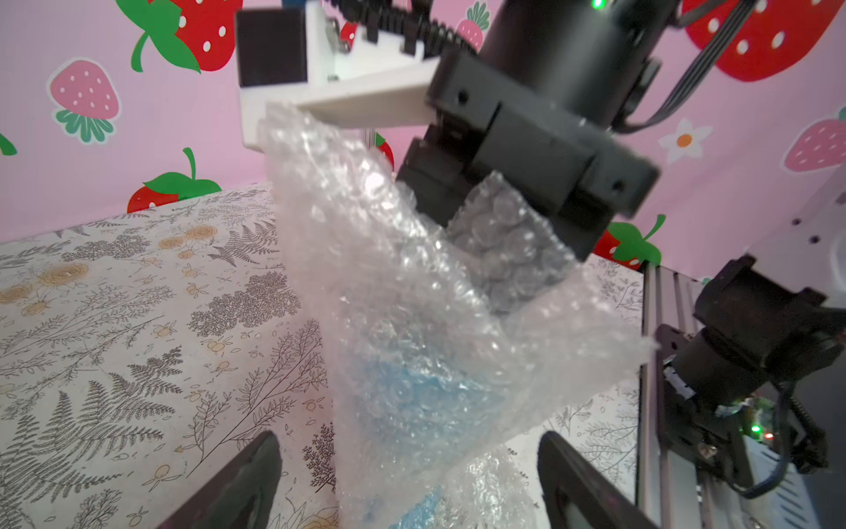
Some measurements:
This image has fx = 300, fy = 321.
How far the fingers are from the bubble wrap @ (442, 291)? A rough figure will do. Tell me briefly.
5 centimetres.
